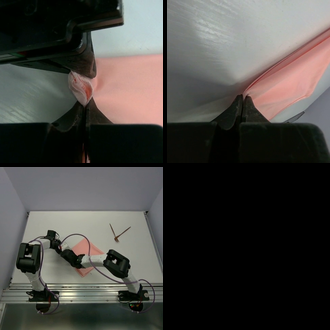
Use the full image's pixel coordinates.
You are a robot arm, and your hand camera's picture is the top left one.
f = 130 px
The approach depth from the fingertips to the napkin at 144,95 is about 0.017 m.
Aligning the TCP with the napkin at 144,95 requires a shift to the right.
